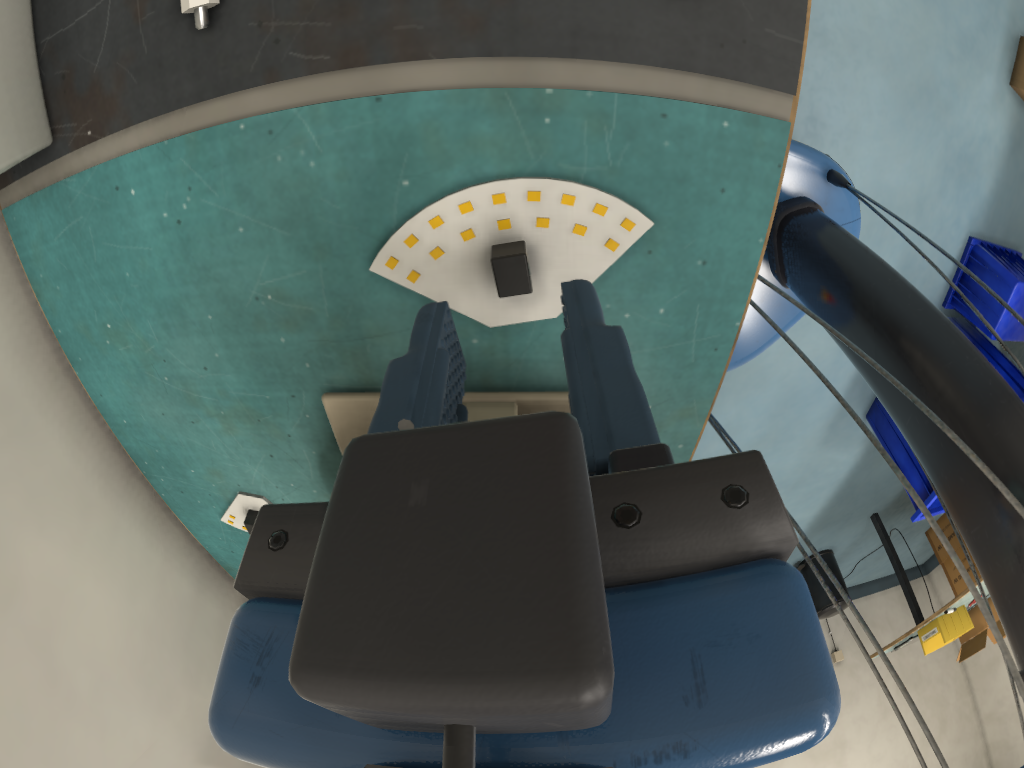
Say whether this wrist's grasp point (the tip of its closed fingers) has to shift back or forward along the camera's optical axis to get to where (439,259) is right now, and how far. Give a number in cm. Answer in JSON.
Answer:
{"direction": "forward", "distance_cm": 2.8}

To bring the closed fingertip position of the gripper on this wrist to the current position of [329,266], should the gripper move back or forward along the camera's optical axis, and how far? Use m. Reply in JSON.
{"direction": "forward", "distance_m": 0.031}

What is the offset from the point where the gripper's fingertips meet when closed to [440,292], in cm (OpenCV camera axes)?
(-3.0, -1.9, 3.9)

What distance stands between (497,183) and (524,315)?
0.202ft

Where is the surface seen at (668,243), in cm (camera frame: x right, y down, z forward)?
(6.7, -6.0, 18.4)

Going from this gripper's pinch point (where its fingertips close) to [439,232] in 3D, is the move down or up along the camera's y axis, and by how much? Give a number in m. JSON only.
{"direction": "up", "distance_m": 0.041}

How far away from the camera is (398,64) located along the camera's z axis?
5.36 inches

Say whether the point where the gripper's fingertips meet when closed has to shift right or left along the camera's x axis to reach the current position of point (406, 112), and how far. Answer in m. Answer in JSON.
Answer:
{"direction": "left", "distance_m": 0.038}

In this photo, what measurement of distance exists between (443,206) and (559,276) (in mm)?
57

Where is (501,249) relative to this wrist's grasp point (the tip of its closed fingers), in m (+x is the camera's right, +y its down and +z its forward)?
(-0.004, -0.033, 0.019)

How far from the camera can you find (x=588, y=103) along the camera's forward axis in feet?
0.48

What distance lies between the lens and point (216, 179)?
6.16 inches

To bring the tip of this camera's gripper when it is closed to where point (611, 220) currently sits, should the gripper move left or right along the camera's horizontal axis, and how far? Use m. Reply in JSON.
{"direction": "right", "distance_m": 0.040}

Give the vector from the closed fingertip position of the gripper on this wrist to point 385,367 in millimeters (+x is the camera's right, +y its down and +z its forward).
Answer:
(-63, 12, 69)

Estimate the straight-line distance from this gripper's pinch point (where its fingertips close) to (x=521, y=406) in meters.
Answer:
0.09

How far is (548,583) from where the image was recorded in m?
0.04

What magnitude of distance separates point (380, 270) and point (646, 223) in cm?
11.3

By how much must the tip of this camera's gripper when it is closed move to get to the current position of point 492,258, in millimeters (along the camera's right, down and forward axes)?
(-7, -28, 14)

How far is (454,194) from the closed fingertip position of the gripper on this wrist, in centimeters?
5.8

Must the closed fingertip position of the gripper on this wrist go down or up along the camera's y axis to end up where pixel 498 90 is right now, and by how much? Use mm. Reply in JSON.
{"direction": "up", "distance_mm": 85}
